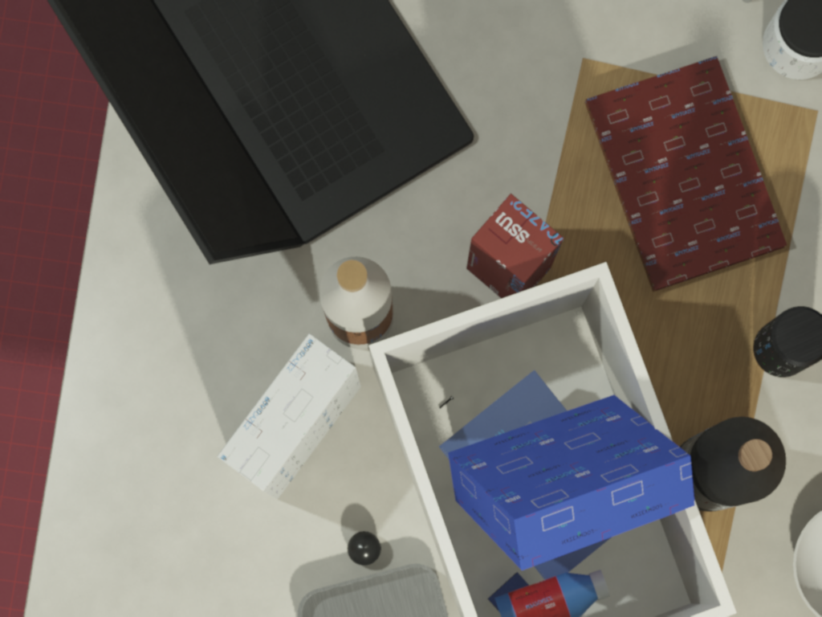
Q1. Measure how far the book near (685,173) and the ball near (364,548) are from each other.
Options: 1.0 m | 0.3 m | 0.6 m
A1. 0.6 m

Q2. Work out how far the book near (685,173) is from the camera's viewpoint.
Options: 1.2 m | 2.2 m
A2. 2.2 m

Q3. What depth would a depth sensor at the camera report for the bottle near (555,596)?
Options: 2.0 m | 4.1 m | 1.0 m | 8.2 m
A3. 2.0 m

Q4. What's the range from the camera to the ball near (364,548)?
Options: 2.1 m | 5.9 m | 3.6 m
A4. 2.1 m

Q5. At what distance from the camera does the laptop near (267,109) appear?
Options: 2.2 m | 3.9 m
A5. 2.2 m

